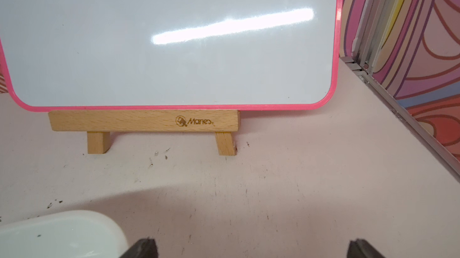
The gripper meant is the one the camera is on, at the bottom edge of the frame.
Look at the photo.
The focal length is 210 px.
### How much must you move, and which ways, to put your fingers on the little wooden easel?
[a] 161 mm to the right, 2 mm up, 128 mm forward [b] 161 mm to the left, 2 mm up, 128 mm forward
[b]

